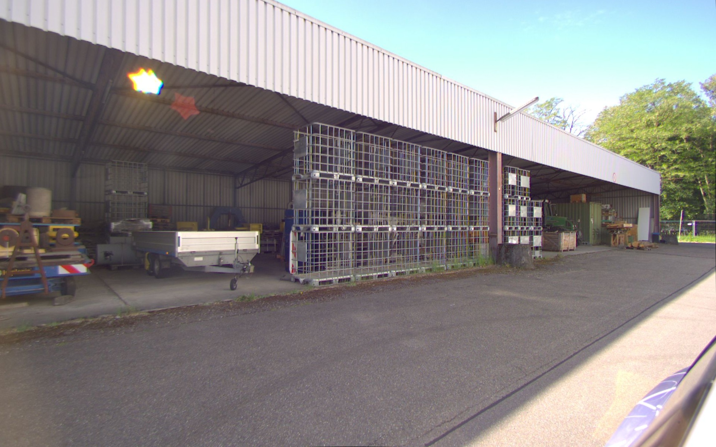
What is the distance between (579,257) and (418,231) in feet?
31.1

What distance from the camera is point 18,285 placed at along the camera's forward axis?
5.70m

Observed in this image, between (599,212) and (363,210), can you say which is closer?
(363,210)

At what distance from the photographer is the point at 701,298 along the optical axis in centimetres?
736

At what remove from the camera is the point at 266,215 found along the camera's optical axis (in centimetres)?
2287

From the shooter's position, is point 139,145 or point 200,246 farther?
point 139,145

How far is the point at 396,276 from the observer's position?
947 centimetres

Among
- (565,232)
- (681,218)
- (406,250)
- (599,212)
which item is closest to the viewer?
(406,250)

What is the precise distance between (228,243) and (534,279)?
7.63 meters

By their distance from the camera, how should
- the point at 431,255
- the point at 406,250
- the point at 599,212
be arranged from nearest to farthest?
the point at 406,250, the point at 431,255, the point at 599,212

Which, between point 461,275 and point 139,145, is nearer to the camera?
point 461,275

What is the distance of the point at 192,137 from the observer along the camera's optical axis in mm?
15154

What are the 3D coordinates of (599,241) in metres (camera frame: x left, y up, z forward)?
(-16.97, -1.50, 25.56)

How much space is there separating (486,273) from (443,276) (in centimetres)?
145

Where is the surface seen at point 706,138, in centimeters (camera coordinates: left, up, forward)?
(-4763, 1045, 4989)

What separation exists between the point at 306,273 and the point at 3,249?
534 cm

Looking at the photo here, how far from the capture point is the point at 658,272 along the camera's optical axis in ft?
37.0

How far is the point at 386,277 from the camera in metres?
9.21

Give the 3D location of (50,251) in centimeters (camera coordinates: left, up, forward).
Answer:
(522, -53, 637)

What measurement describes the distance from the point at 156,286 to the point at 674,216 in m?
47.7

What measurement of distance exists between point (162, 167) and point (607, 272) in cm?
1962

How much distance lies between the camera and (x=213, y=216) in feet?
66.2

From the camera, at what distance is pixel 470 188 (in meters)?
13.3
